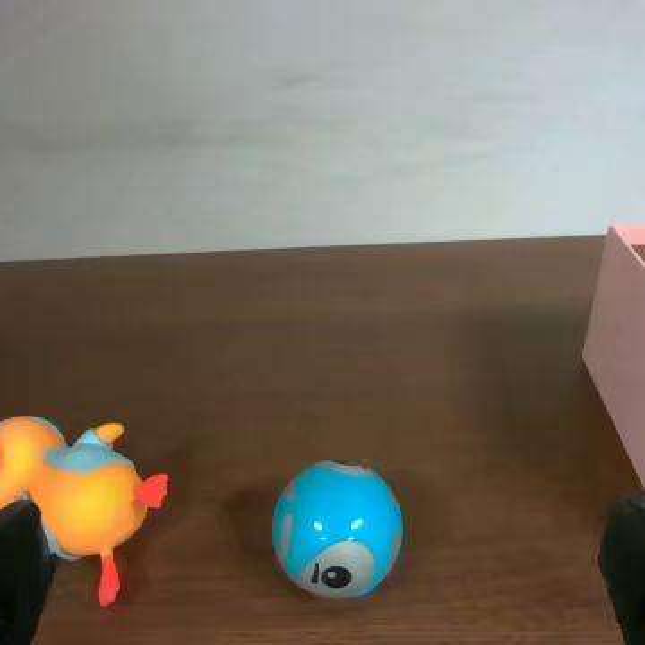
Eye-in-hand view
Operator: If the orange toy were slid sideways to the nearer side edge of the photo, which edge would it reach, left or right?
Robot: left
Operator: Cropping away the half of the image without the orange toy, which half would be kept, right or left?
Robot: left
